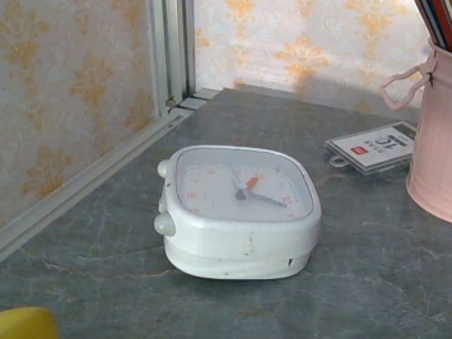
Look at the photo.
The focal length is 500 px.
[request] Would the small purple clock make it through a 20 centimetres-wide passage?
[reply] Small purple clock not visible.
[request] the white clock, width
(Unit: centimetres)
[reply] 9.0 centimetres.
